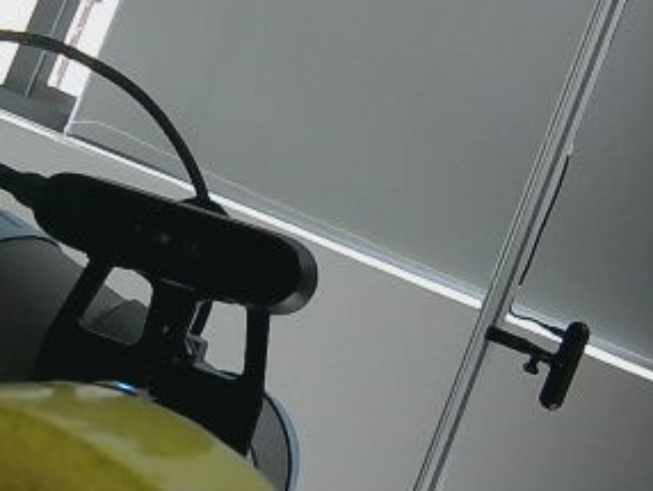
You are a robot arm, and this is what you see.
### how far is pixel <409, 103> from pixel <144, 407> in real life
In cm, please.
Roughly 246 cm in a straight line.

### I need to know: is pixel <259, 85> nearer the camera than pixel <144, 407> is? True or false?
False

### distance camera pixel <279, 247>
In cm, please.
Roughly 31 cm.

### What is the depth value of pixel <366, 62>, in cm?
258 cm, roughly.

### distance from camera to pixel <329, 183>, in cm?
Pixel <329, 183> sits about 259 cm away.

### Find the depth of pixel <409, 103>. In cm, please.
It's roughly 259 cm from the lens.

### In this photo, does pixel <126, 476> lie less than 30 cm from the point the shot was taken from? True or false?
True

